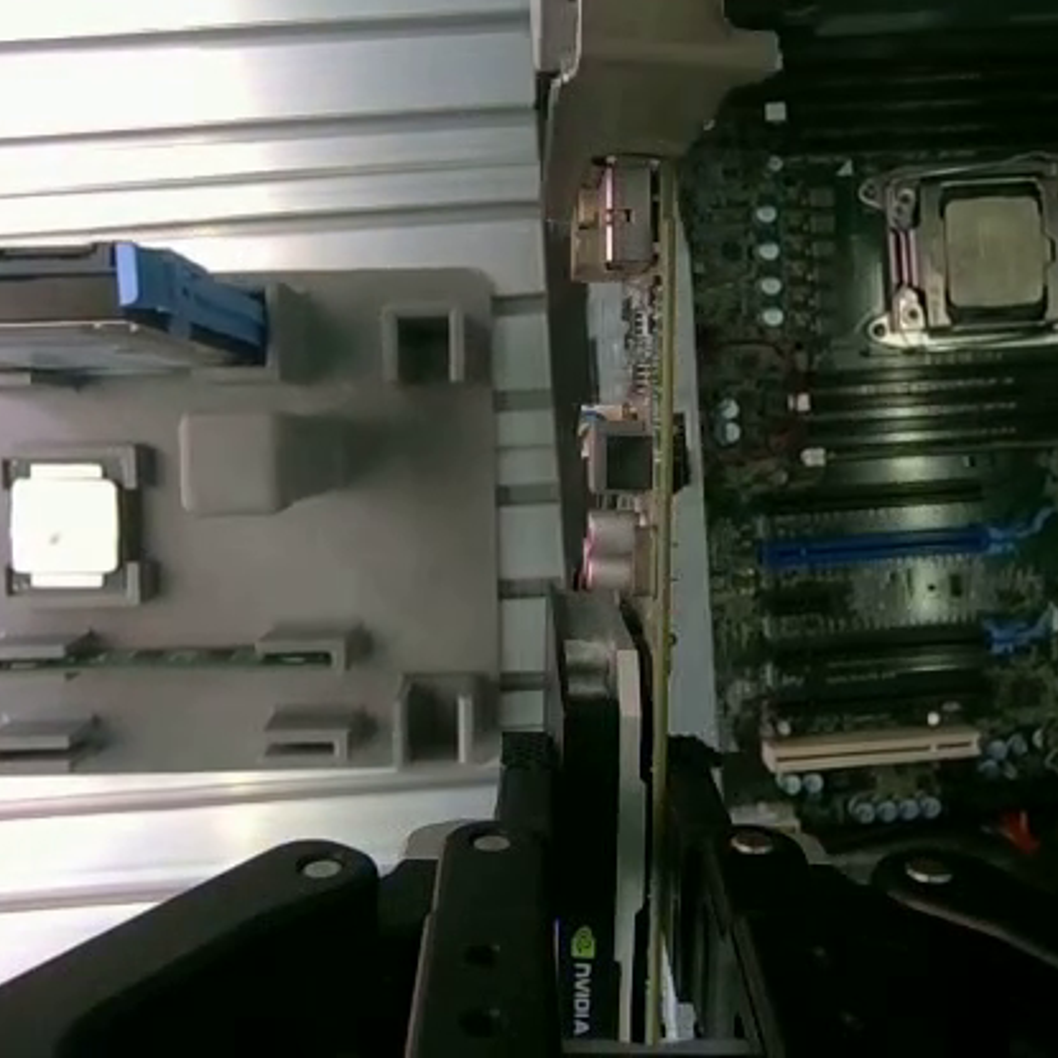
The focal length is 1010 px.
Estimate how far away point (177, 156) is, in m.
0.423
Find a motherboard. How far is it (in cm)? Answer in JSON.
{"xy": [1010, 299], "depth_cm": 40.4}
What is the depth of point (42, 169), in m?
0.422
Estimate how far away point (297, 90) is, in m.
0.422
